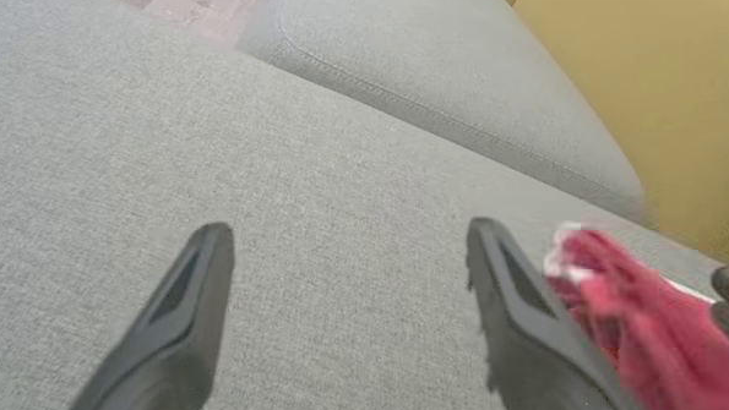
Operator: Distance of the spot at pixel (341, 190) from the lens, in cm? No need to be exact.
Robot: 36
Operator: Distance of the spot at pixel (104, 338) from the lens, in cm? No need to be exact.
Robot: 22
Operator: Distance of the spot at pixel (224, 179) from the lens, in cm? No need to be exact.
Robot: 32
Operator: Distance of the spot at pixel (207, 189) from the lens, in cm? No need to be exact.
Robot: 31
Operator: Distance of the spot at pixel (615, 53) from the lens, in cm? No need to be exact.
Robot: 108
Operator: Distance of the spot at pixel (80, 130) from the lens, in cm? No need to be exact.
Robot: 30
